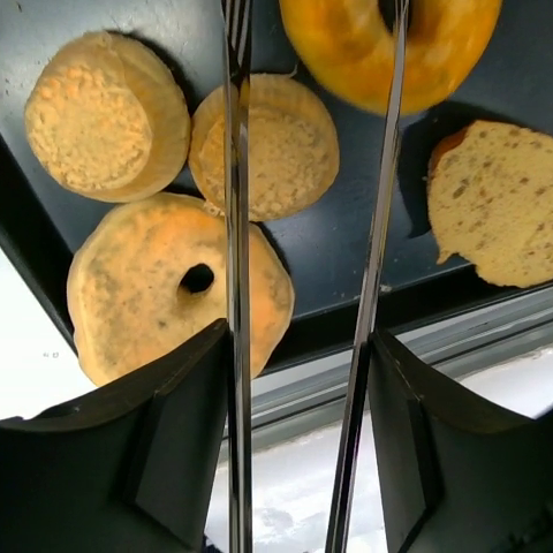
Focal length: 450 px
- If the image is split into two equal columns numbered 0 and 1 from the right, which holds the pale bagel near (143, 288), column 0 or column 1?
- Column 1
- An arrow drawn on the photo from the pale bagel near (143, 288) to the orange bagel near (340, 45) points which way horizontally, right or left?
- Right
